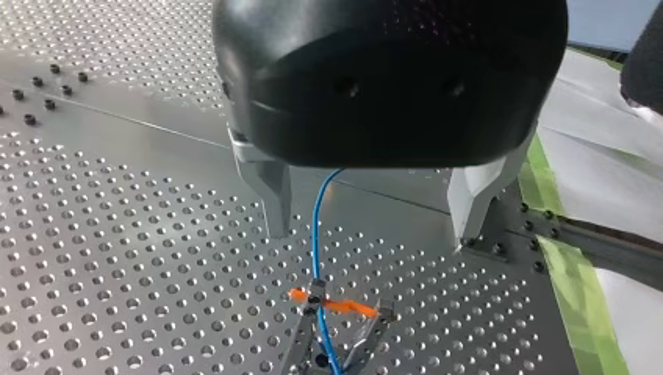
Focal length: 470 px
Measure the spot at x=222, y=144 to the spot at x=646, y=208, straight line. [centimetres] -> 53
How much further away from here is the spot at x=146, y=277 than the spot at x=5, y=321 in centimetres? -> 5
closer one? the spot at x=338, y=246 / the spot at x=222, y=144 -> spot at x=338, y=246
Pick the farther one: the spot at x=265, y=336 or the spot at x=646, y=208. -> spot at x=646, y=208
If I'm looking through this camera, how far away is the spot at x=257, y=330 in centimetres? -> 34
